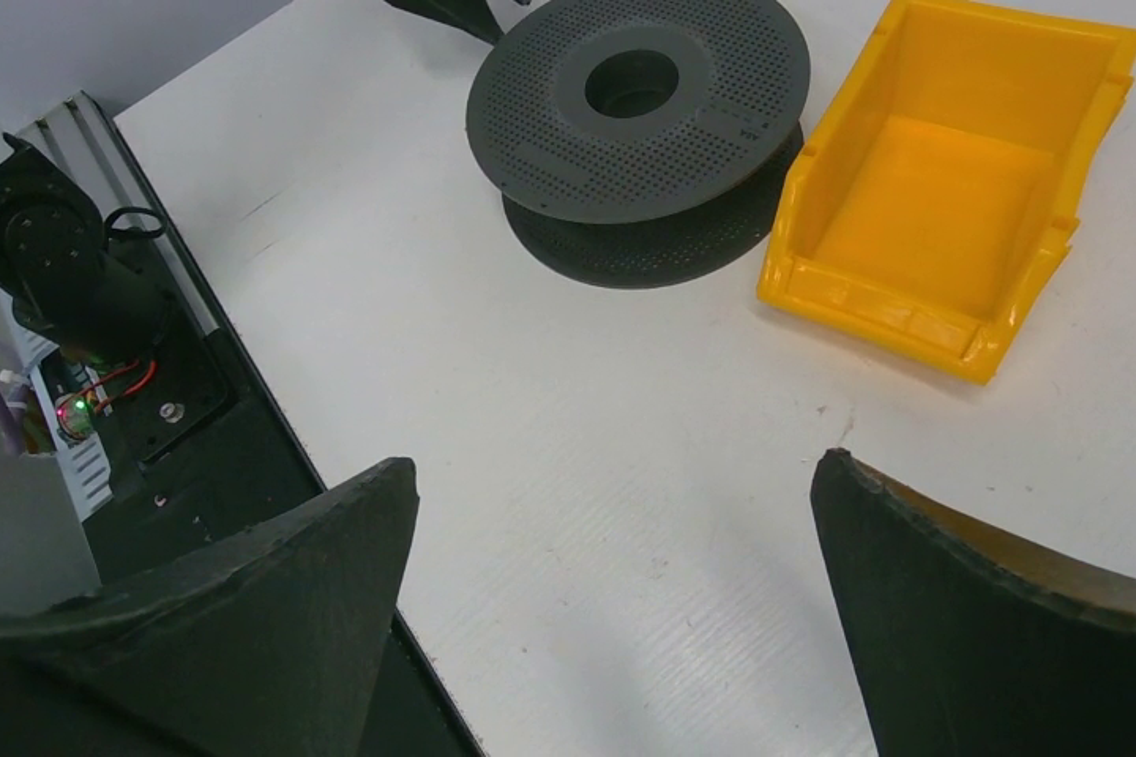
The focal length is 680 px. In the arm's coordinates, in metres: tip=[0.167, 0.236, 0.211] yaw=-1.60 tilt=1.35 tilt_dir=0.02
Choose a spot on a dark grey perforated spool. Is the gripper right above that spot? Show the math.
Dark grey perforated spool: at (639, 93)
Spot straight below the gripper: (699, 606)
Error right in the picture ~ -0.017 m
Error up in the picture ~ 0.299 m
Picture right, in the arm's axes = (cos(yaw), sin(yaw)) = (cos(-1.60), sin(-1.60)) = (-0.029, -1.000)
Picture up, in the arm's axes = (-sin(yaw), cos(yaw)) = (1.000, -0.029)
Move = error right * picture right + error up * picture up = -0.017 * (-0.029, -1.000) + 0.299 * (1.000, -0.029) = (0.299, 0.008) m
Target = tip + move = (0.167, 0.236) + (0.299, 0.008) = (0.466, 0.244) m
Distance to move = sqrt(0.299**2 + 0.008**2) = 0.299 m
Lined up (within 0.02 m)? 0.299 >= 0.02, so no
